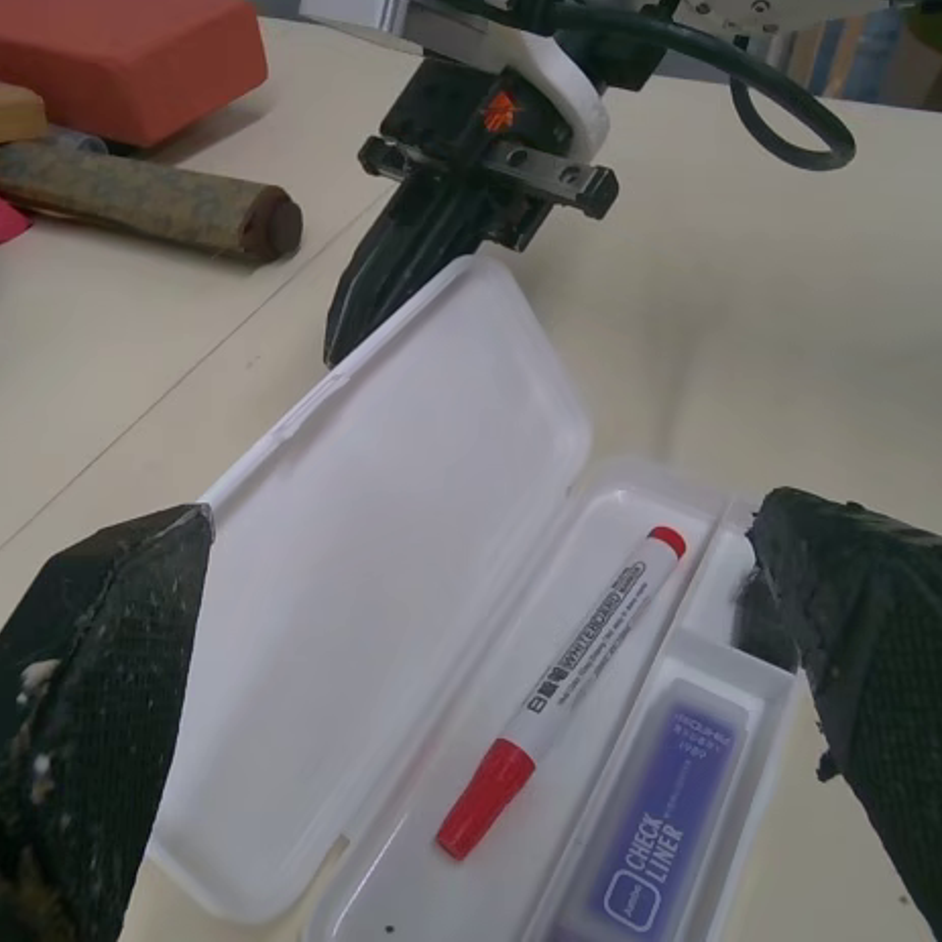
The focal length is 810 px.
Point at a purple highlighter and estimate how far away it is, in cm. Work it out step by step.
Position in the image: (652, 839)
Endpoints: (607, 805), (709, 846)
Size in pixels = √((709 - 607)² + (846 - 805)²) = 110 px
Actual size ≈ 2.7 cm
Depth = focal length · actual size / size in pixels = 810 · 2.7 / 110 = 19.9 cm
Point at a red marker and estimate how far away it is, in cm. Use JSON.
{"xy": [534, 729], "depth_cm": 22.6}
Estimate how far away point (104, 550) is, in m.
0.077
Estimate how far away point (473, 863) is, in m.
0.204
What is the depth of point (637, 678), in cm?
23.8
